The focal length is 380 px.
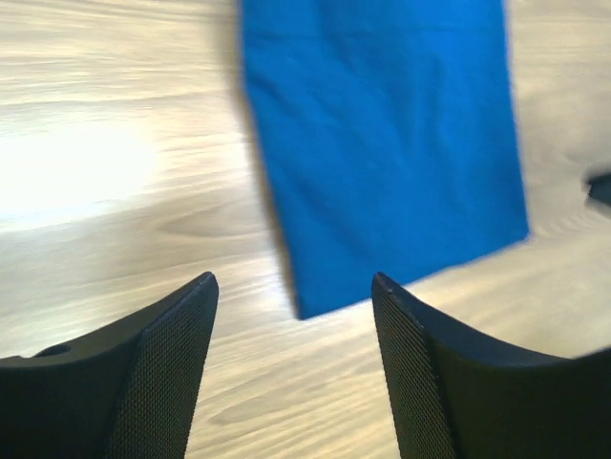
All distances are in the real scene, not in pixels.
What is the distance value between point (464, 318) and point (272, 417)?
7.39 inches

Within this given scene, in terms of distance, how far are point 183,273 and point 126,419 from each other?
170mm

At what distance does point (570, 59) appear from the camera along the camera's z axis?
359 mm

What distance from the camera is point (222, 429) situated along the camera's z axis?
10.18 inches

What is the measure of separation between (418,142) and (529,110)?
135 millimetres

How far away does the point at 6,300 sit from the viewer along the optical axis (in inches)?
8.07

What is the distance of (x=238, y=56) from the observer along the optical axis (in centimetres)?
24.0

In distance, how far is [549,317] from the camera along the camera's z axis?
1.248ft

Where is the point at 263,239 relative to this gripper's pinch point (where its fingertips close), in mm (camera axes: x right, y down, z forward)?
(-24, -15, 109)

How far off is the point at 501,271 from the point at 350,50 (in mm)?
239

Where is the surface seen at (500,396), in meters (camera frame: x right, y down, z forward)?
(0.026, 0.022, 0.049)

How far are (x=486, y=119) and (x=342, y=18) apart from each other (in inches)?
5.98

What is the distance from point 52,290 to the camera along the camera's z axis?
213 millimetres

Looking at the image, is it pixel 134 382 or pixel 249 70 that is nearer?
pixel 134 382

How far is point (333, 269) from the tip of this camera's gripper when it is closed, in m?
0.128

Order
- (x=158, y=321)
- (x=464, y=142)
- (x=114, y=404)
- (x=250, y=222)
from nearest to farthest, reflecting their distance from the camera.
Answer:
(x=114, y=404), (x=158, y=321), (x=250, y=222), (x=464, y=142)

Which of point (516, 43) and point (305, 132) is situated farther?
point (516, 43)

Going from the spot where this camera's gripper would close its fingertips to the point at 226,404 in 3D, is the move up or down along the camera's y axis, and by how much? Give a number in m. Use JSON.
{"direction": "down", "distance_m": 0.100}

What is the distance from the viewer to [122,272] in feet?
0.742

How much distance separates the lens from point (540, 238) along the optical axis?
1.199ft

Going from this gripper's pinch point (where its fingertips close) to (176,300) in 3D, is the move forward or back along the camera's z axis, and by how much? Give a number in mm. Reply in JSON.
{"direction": "back", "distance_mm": 39}

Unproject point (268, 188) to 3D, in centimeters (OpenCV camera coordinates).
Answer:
(-2.7, -3.1, 25.6)

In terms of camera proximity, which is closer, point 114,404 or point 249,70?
point 114,404

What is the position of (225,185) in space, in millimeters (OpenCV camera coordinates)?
(-54, -32, 245)

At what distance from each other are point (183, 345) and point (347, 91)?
0.716 ft

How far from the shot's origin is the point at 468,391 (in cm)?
5.9

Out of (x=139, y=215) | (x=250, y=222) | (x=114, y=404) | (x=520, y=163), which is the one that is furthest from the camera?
(x=520, y=163)
